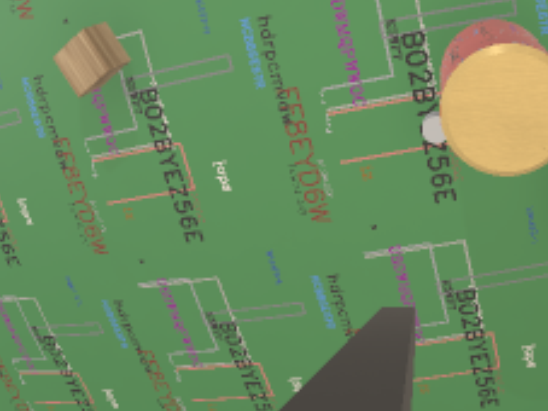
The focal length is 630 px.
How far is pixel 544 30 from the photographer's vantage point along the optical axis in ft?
1.267

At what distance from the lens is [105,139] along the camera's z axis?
1.663 feet

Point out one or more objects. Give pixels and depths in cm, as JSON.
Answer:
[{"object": "cap", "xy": [433, 129], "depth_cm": 42.0}, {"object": "can", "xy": [503, 100], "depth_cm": 30.8}]

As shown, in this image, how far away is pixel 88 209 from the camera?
0.539 metres

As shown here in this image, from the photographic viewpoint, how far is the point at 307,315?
0.525 m

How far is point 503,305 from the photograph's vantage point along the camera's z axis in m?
0.478

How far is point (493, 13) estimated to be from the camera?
1.283ft

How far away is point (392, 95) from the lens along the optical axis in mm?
432

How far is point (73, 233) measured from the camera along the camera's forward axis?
554 mm
